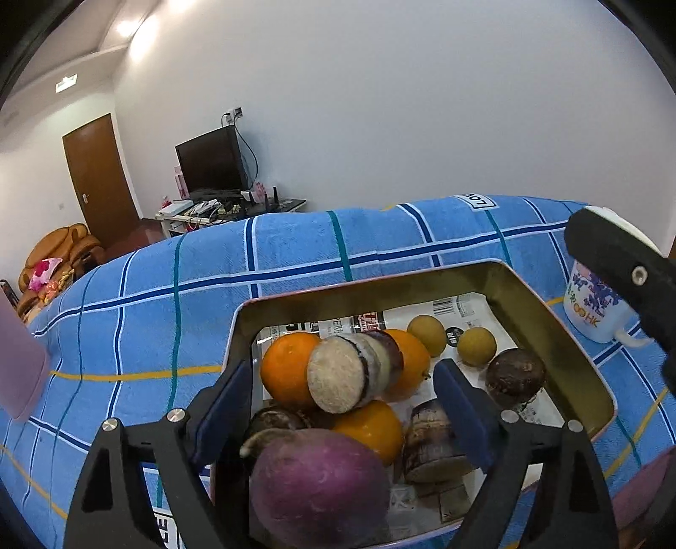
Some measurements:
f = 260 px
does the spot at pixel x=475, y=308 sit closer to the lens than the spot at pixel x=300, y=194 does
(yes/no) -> Yes.
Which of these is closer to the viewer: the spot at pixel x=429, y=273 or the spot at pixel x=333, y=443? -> The spot at pixel x=333, y=443.
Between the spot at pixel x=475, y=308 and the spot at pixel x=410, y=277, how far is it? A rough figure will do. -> 7 cm.
